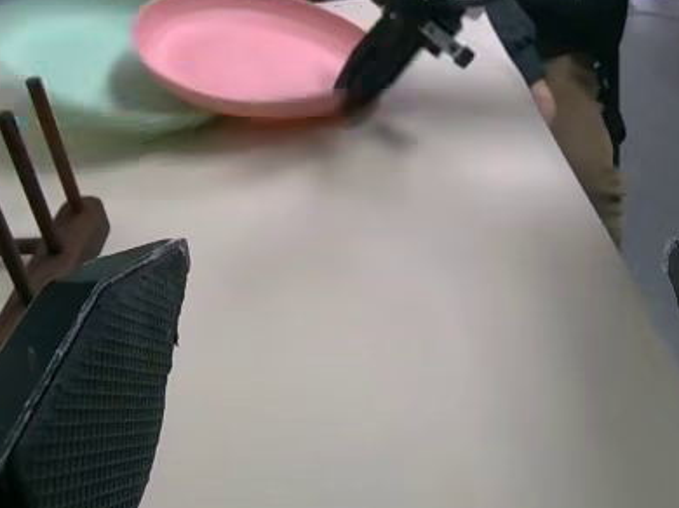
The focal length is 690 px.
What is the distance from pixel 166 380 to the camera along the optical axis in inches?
3.75

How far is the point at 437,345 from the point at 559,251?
0.093 meters

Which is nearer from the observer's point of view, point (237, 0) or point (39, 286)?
point (39, 286)

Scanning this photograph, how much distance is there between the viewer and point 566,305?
0.320 meters

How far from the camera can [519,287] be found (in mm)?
332

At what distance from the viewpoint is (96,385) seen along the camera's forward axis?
0.242 feet

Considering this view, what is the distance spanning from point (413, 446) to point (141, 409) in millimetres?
195

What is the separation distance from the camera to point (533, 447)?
0.854 feet

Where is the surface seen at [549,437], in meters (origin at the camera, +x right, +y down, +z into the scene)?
(0.080, 0.070, 0.263)

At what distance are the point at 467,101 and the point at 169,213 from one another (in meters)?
0.229

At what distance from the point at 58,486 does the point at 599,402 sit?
24.8 centimetres

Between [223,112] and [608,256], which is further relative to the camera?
[223,112]

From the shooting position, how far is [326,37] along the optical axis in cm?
57.6

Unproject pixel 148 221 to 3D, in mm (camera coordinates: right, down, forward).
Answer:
(-110, -19, 403)

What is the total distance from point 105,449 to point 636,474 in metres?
0.224

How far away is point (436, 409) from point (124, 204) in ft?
0.782

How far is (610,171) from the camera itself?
3.251 feet

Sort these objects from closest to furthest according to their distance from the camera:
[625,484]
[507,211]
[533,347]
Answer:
1. [625,484]
2. [533,347]
3. [507,211]

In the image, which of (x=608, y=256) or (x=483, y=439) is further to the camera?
(x=608, y=256)

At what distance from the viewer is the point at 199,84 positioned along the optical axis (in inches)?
19.40

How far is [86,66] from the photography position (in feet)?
1.631

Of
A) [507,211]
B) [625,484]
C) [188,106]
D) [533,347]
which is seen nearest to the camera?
[625,484]

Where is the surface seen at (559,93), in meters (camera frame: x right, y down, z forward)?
(0.321, -0.235, 0.976)
